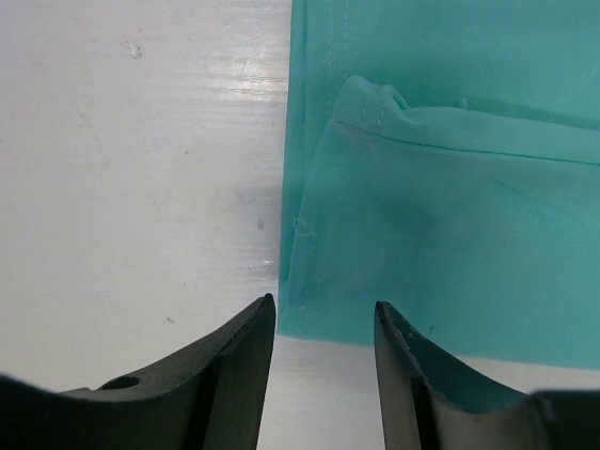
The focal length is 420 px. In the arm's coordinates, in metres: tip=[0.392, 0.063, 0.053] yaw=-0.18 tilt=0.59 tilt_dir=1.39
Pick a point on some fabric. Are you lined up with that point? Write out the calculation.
Fabric: at (508, 208)
Going straight down, the gripper lands at: (327, 276)
Offset right in the picture ≈ 0.077 m
Offset up in the picture ≈ 0.030 m
Picture right, in the arm's axes = (cos(yaw), sin(yaw)) = (cos(-0.18), sin(-0.18)) = (0.984, -0.179)
Picture up, in the arm's axes = (-sin(yaw), cos(yaw)) = (0.179, 0.984)
Move = offset right × picture right + offset up × picture up = 0.077 × (0.984, -0.179) + 0.030 × (0.179, 0.984) = (0.081, 0.016) m
New position = tip + move = (0.392, 0.063) + (0.081, 0.016) = (0.473, 0.079) m
Distance to move = √(0.081² + 0.016²) = 0.083 m
Lined up (within 0.02 m)? 0.083 ≥ 0.02, so no
